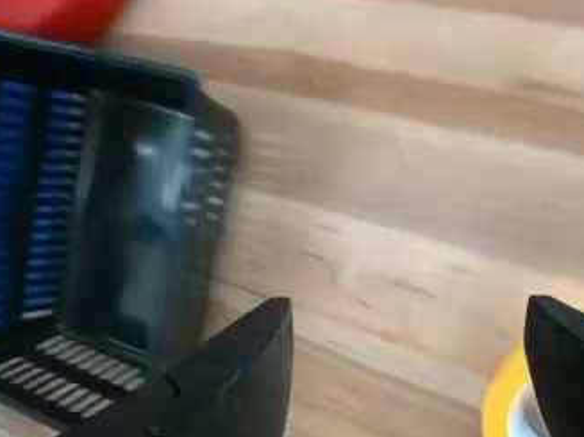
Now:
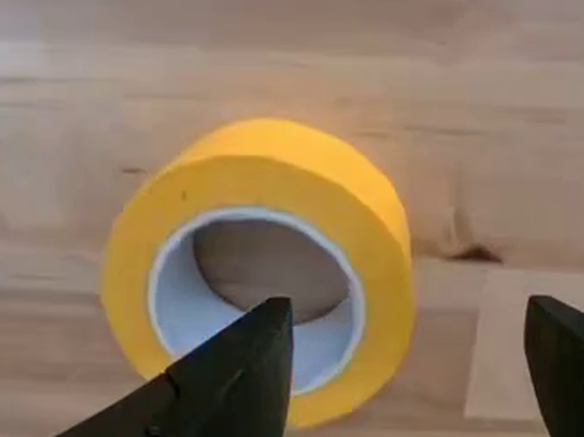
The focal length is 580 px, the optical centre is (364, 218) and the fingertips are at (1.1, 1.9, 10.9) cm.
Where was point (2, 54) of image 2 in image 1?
[457, 253]
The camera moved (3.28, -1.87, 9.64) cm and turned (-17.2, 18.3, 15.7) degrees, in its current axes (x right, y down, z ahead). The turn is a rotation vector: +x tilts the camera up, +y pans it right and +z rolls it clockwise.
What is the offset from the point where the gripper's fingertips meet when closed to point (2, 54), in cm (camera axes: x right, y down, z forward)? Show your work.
Same point in image 1: (457, 253)
Lens distortion: small
With the camera's turn undone = (457, 253) rotated by (17.2, -18.3, -15.7) degrees = (253, 75)
Shift in x = 253 - 2 = 251 px
Pixels from centre = 253 - 364 = -111 px
Depth = (focal length * move right - pixels from centre * move ahead) / shift = (580 * 3.28 - (-111) * 9.64) / 251 = (1902.4 - (-1070.04)) / 251 = 2972.44 / 251 = 11.8 cm
Right of the camera = (x - centre x) * depth / focal length = (2 - 364) * 11.8 / 580 = -7.4 cm
Down from the camera = (y - centre y) * depth / focal length = (54 - 218) * 11.8 / 580 = -3.3 cm
Offset = (right, down, depth) - fingertips = (-7.4, -3.3, 11.8) - (1.1, 1.9, 10.9) = (-8.5, -5.2, 0.9) cm
Between the fingers? no
